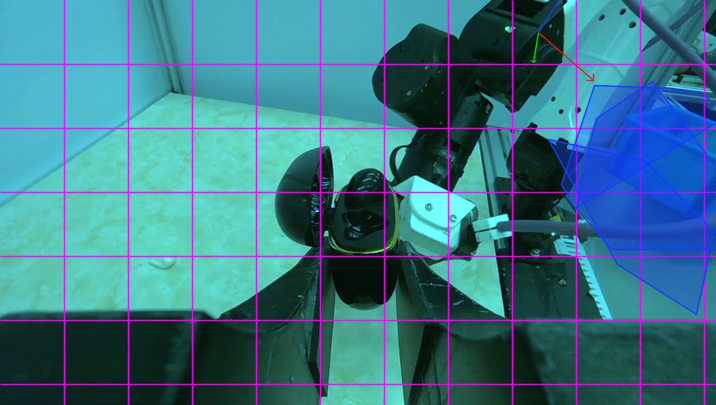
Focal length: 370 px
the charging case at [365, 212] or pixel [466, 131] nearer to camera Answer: the charging case at [365, 212]
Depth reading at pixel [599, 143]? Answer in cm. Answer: 80.8 cm
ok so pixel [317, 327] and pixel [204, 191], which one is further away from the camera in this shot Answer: pixel [204, 191]
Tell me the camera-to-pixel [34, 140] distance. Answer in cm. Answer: 57.5 cm
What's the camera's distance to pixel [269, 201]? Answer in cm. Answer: 57.1 cm
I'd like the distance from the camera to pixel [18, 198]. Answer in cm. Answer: 52.8 cm
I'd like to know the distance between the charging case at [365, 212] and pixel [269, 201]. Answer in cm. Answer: 46.4 cm
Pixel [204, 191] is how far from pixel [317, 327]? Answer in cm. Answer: 54.7 cm
